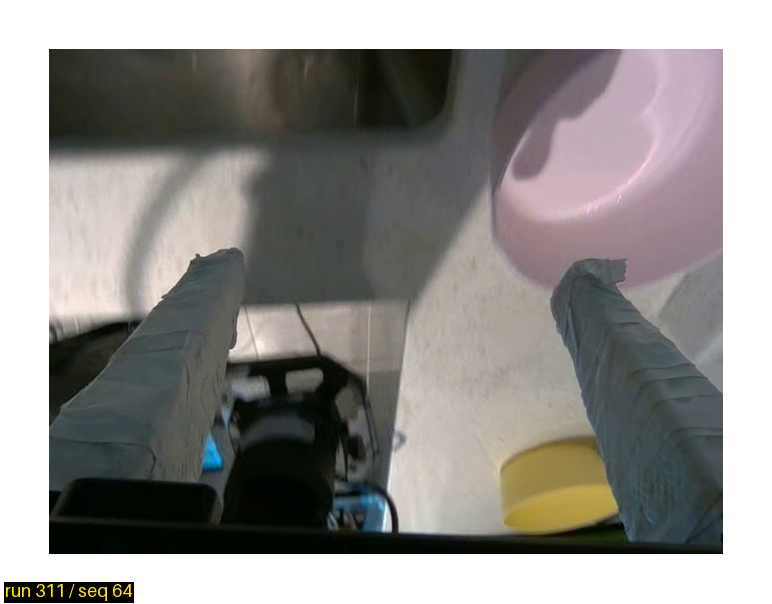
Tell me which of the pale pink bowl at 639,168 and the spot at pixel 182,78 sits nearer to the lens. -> the spot at pixel 182,78
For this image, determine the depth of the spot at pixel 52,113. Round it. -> 18 cm
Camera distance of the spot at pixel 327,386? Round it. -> 41 cm
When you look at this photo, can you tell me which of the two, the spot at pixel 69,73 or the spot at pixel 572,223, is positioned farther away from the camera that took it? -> the spot at pixel 572,223
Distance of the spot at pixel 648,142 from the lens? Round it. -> 22 cm
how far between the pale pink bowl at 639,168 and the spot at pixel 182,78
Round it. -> 21 cm
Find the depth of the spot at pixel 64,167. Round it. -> 19 cm
